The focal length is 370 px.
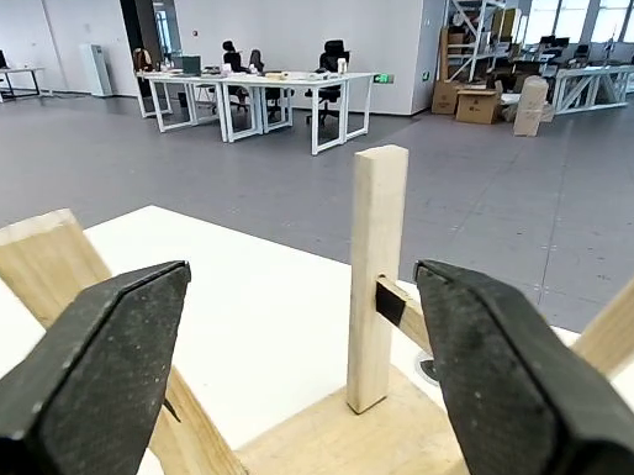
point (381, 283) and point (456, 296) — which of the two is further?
point (381, 283)

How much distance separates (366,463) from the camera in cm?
27.6

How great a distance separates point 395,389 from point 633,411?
0.305 meters

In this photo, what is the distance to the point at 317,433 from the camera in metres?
0.296

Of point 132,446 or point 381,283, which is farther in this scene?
point 381,283

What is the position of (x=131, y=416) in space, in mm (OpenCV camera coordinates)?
(-35, 33, 68)

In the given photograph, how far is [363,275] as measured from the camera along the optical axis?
248 mm

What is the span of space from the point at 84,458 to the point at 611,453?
74 mm

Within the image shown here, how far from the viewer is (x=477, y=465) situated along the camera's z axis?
71 millimetres

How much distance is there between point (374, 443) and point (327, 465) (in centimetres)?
4.1

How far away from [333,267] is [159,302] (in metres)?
0.441

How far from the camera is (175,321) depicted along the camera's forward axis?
0.092 metres

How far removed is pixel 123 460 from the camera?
65 mm

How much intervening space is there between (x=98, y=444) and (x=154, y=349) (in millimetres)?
23

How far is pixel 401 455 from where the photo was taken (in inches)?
11.08

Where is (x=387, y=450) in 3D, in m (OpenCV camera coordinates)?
(0.054, 0.164, 0.284)

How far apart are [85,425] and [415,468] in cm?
28.0

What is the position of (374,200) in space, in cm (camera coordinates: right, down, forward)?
(3.3, -2.1, 21.8)

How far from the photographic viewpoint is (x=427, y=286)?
0.096m

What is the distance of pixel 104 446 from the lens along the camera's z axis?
0.195 ft
